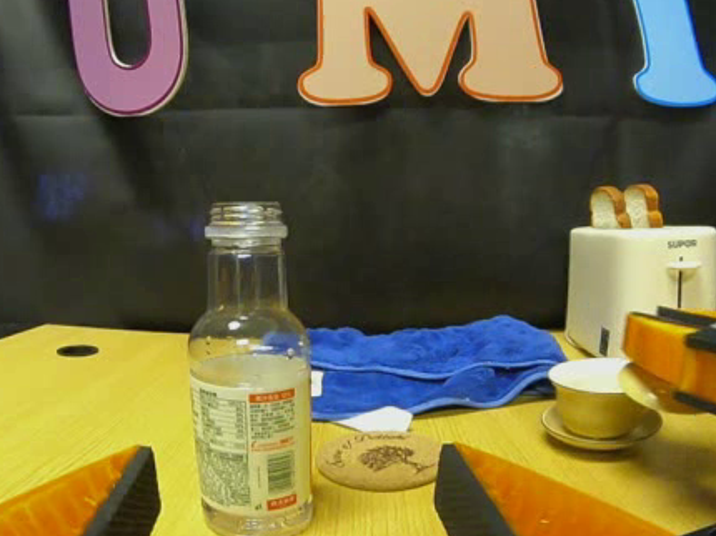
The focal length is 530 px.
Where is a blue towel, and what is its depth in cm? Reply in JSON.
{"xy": [418, 370], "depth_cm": 45.7}
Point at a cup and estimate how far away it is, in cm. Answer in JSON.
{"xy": [596, 408], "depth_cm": 28.8}
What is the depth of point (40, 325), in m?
0.711
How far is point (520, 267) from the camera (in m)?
0.637
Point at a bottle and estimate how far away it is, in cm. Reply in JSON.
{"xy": [248, 345], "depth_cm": 22.6}
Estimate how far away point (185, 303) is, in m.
0.703
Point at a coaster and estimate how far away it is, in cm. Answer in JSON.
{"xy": [382, 458], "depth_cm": 32.0}
